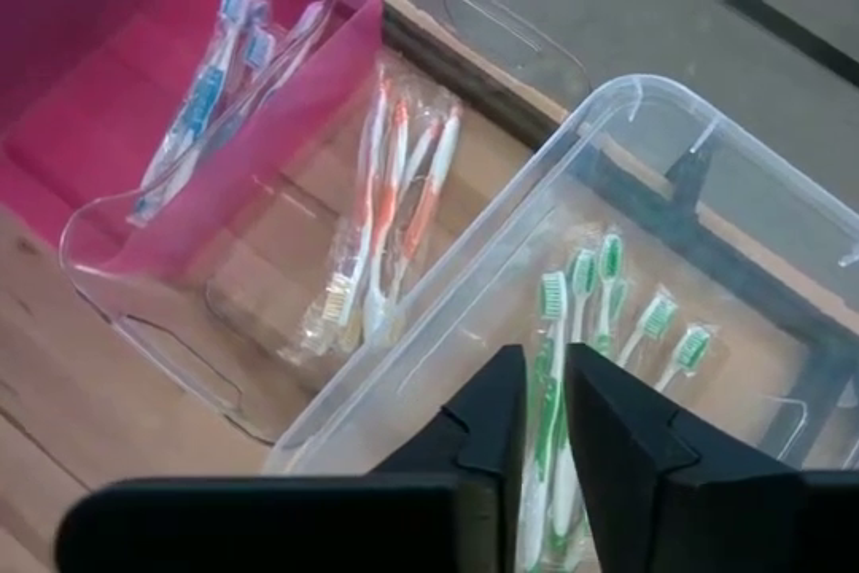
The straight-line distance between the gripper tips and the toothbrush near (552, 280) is 22.5 cm.
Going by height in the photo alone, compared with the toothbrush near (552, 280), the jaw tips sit lower.
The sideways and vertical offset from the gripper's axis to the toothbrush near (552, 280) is 1.8 cm right and 6.0 cm down.
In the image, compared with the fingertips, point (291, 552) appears lower.
